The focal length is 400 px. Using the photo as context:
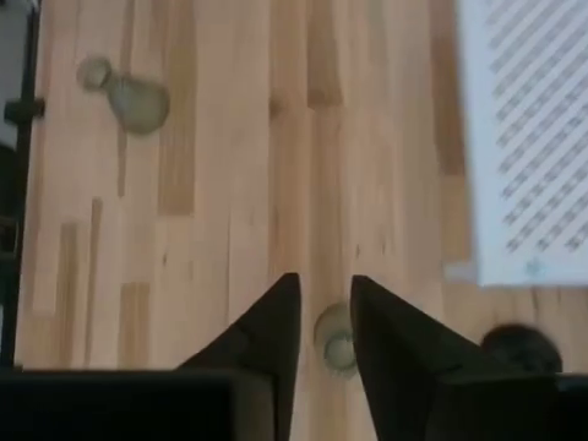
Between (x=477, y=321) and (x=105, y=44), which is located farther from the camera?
(x=105, y=44)

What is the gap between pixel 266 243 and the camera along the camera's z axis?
42.3 centimetres

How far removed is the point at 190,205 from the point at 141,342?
6.39 inches

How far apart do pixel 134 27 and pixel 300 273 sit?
37.2 cm

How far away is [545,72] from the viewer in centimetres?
23.9

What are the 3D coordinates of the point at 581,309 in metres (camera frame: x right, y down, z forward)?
(0.257, 0.080, 0.355)

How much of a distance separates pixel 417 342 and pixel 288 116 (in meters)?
0.394

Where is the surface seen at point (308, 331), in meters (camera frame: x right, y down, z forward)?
(0.014, 0.112, 0.402)

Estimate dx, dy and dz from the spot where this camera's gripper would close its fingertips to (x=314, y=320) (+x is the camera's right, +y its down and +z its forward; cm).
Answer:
(1.1, 8.2, 29.3)

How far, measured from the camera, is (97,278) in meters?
0.460

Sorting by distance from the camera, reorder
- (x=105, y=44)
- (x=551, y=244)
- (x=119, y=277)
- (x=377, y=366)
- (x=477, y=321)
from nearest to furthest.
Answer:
(x=377, y=366), (x=551, y=244), (x=477, y=321), (x=119, y=277), (x=105, y=44)

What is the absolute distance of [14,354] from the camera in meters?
0.470

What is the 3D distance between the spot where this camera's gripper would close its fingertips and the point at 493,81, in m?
0.204

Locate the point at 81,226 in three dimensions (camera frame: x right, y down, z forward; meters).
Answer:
(-0.256, 0.007, 0.473)

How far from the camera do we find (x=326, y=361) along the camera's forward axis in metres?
0.393

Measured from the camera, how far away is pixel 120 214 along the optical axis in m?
0.464

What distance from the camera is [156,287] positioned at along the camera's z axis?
1.453 ft

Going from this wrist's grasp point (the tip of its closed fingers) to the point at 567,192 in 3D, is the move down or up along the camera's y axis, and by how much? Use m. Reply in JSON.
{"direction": "up", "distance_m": 0.035}

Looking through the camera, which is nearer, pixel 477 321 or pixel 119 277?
pixel 477 321

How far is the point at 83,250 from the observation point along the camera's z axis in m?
0.468

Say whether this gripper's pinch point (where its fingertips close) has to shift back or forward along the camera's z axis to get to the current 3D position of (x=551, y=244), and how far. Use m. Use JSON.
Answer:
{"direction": "forward", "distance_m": 0.118}

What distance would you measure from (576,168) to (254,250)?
0.290 metres

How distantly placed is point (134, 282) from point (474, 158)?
1.230ft

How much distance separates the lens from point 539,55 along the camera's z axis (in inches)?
9.52

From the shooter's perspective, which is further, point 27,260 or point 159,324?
point 27,260

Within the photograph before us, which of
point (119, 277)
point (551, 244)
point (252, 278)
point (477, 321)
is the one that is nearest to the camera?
point (551, 244)
